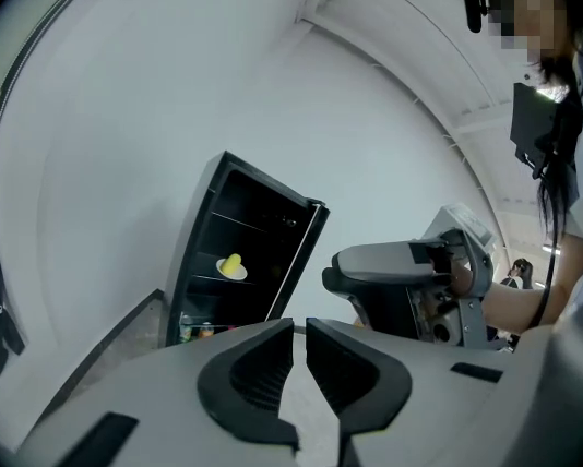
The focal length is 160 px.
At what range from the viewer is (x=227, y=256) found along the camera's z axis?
0.765 m

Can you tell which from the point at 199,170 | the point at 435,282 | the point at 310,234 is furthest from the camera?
the point at 199,170

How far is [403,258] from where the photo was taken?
0.119 m

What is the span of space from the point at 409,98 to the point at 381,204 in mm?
1294

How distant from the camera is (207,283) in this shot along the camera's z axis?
29.66 inches

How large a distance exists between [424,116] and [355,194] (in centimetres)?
137.6

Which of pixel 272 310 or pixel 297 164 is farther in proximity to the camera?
pixel 297 164

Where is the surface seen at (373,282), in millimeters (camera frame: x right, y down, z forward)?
(66, 39, 120)

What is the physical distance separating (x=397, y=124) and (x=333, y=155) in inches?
32.71

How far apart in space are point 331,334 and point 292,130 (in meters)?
1.303

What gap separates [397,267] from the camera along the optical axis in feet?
0.381

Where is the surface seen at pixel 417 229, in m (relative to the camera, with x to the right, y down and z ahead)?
(1.317, -0.045, 1.466)

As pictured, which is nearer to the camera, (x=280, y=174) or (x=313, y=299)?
(x=280, y=174)

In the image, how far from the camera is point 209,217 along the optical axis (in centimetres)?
42.3

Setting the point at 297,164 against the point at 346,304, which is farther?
the point at 346,304

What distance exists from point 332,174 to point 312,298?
1.052 m

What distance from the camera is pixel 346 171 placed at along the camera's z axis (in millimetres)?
1229

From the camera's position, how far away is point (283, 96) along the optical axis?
1.042 metres

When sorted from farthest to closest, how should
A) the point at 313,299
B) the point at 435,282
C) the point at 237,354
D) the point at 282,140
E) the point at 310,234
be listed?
the point at 313,299, the point at 282,140, the point at 310,234, the point at 435,282, the point at 237,354

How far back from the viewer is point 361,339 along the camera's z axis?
2.74 inches

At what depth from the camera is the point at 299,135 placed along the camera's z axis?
3.660 ft

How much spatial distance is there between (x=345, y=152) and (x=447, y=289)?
1.326m

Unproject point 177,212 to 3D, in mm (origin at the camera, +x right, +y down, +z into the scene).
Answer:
(-702, -132, 908)
